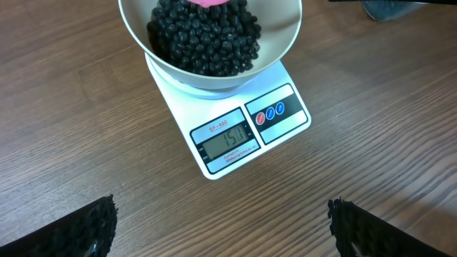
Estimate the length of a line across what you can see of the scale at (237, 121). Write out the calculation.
Physical span ≈ 14.9 cm
Opposite edges: (176, 119), (281, 64)
Apparent span = √((281 - 176)² + (119 - 64)²) = 119 px
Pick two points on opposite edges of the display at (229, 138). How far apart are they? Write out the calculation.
Physical span ≈ 5.1 cm
Opposite edges: (206, 151), (244, 131)
Apparent span = √((244 - 206)² + (151 - 131)²) = 43 px
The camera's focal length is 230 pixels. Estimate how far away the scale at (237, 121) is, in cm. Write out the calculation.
Distance from the camera = focal length · physical span / apparent span = 230 · 14.9 / 119 = 28.8 cm
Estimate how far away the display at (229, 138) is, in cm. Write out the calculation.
Distance from the camera = focal length · physical span / apparent span = 230 · 5.1 / 43 = 27.3 cm
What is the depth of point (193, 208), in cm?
26.5
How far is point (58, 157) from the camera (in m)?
0.25
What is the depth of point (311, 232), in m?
0.28
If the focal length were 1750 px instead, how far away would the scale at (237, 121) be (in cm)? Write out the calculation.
Distance from the camera = focal length · physical span / apparent span = 1750 · 14.9 / 119 = 219.1 cm
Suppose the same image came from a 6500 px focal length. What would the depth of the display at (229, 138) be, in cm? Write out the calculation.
Distance from the camera = focal length · physical span / apparent span = 6500 · 5.1 / 43 = 770.9 cm
